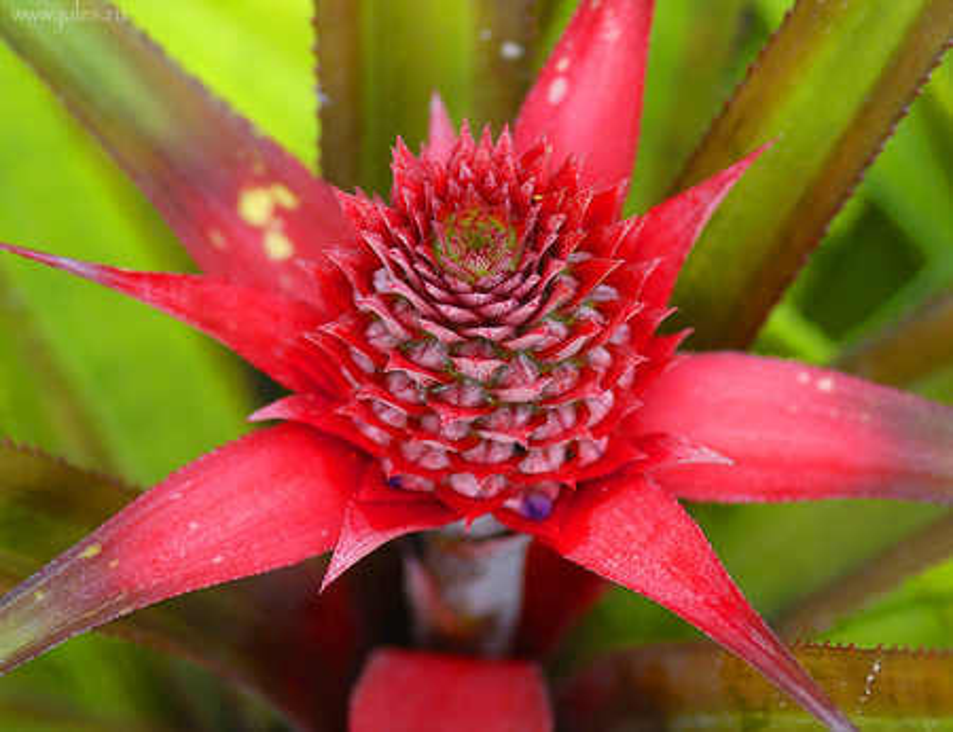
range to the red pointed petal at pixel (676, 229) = 32.9 centimeters
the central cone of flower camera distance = 29.5 centimeters
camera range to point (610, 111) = 35.3 centimeters
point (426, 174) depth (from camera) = 31.3 centimeters
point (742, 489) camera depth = 34.0 centimeters
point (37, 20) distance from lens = 35.0 centimeters
